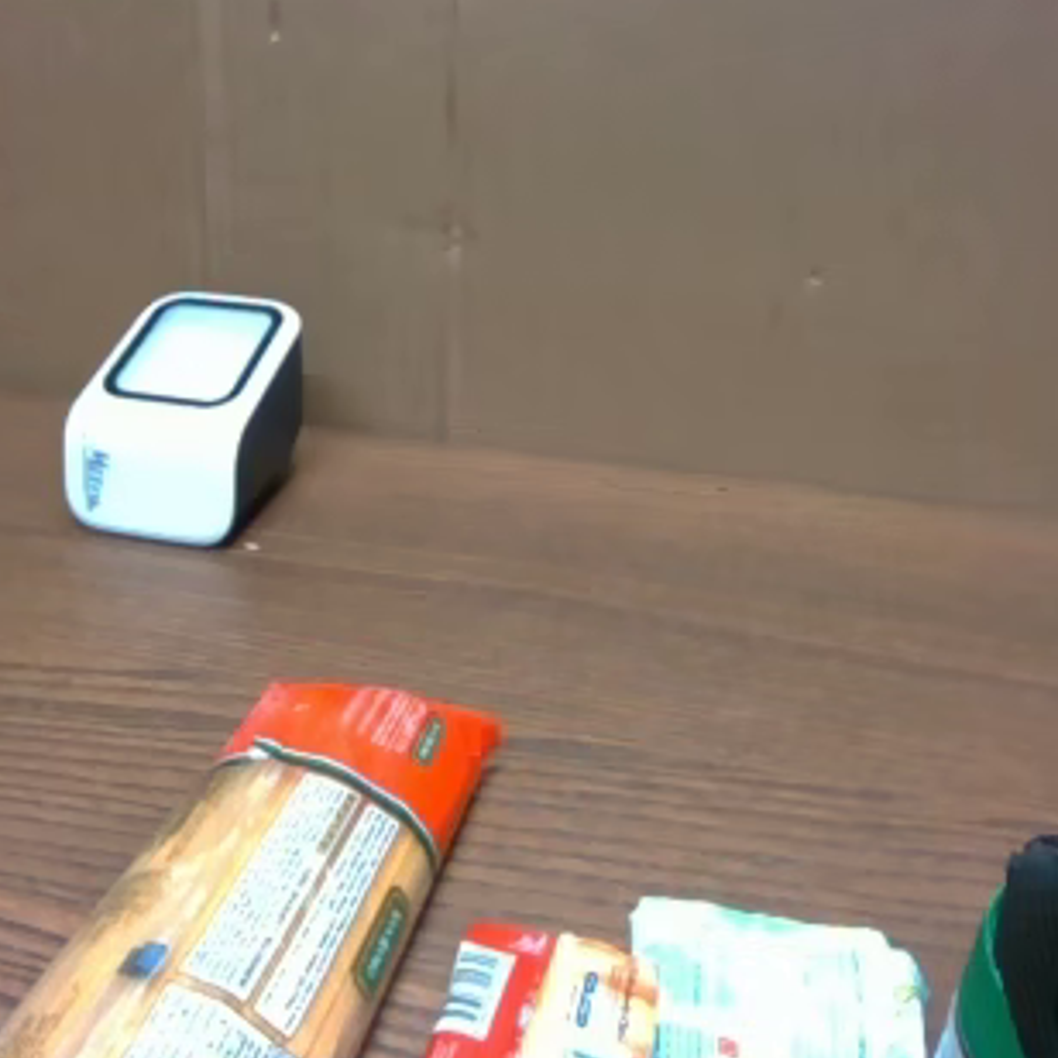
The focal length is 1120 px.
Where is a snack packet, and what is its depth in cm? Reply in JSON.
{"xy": [218, 980], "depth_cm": 26.3}
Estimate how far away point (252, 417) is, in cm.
52.6
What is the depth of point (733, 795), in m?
0.382
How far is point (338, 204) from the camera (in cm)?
61.8
